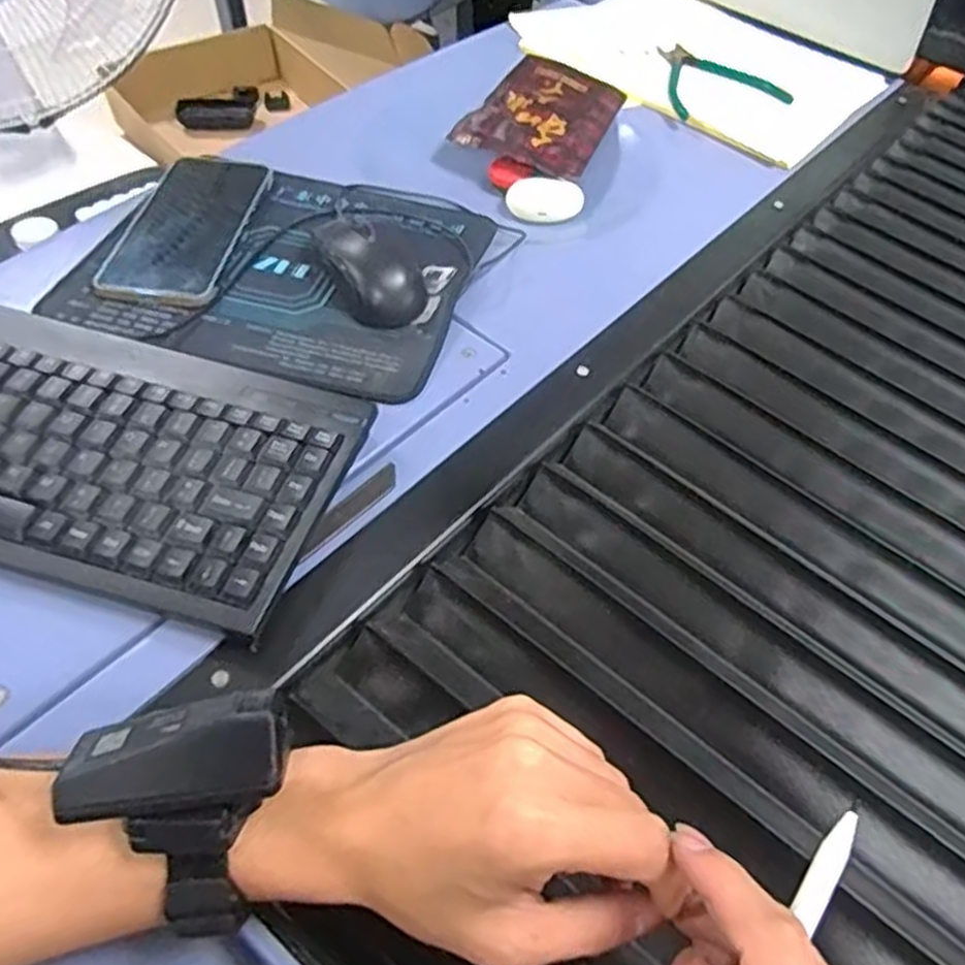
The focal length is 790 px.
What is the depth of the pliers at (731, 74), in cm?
77.7
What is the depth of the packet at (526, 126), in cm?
71.7
